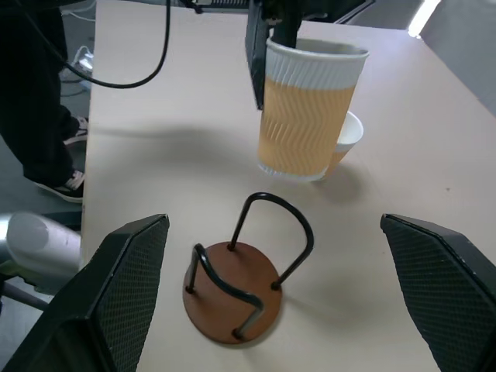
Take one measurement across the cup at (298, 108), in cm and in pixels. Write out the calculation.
Actual size ≈ 5.4 cm
Edge pixels: (264, 106), (346, 113)
Size in the image = √((346 - 264)² + (113 - 106)²) = 82 px
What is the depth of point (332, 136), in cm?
21.4
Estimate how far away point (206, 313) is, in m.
0.299
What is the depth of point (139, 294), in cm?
7.6
